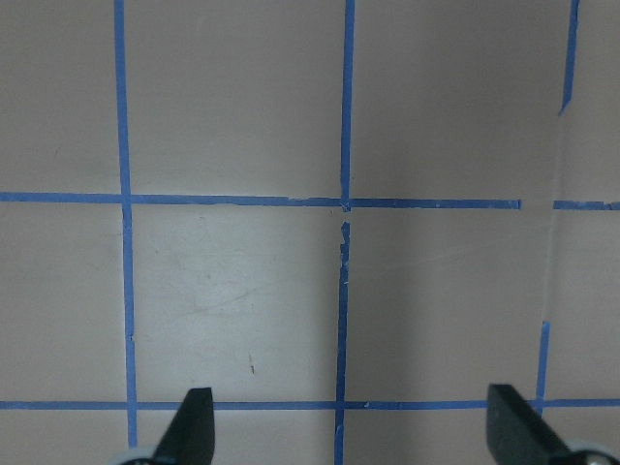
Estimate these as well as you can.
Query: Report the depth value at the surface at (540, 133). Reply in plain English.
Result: The z-distance from the camera to the surface at (540, 133) is 496 mm.
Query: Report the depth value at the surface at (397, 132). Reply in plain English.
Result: The z-distance from the camera to the surface at (397, 132) is 491 mm.
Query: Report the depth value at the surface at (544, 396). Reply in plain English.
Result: The z-distance from the camera to the surface at (544, 396) is 536 mm.
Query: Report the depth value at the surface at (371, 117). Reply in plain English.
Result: The z-distance from the camera to the surface at (371, 117) is 488 mm.
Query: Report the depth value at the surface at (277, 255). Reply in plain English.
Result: The z-distance from the camera to the surface at (277, 255) is 502 mm.
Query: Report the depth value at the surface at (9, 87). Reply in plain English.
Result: The z-distance from the camera to the surface at (9, 87) is 468 mm.
